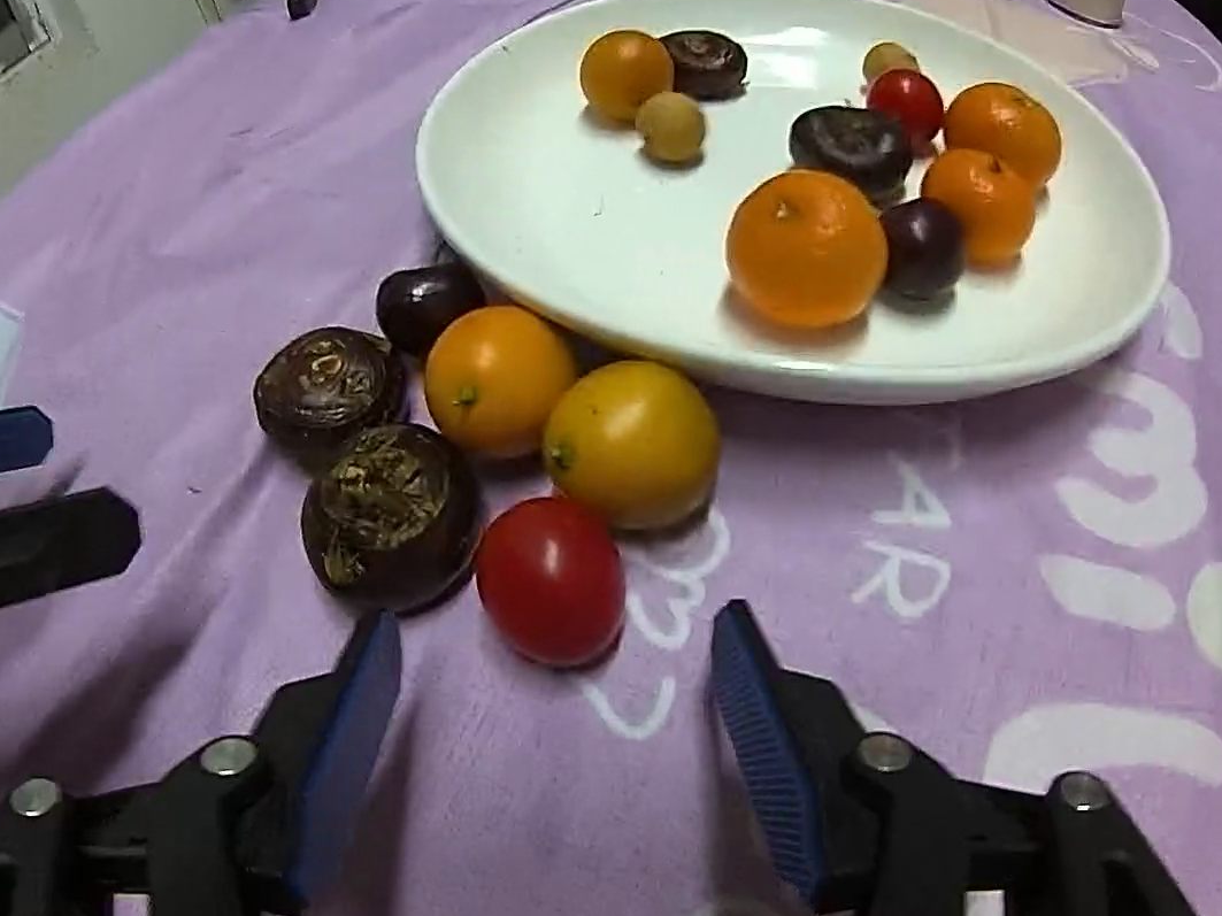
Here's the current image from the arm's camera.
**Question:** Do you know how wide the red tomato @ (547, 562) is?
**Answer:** 2.8 centimetres

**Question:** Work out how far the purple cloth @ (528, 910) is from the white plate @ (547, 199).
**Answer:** 20.7 centimetres

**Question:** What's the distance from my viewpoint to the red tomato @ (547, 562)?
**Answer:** 13.1 centimetres

